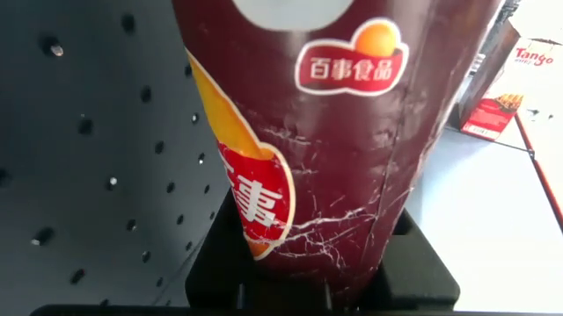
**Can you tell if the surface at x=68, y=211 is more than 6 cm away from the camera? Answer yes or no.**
Yes.

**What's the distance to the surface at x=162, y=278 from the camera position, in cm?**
It's about 15.5 cm away.

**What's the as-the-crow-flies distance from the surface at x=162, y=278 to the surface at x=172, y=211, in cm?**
4.1 cm

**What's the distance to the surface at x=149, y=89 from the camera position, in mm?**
It's about 106 mm away.

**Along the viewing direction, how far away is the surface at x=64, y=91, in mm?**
The depth is 78 mm.

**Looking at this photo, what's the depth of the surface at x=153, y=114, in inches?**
4.4 in, roughly.

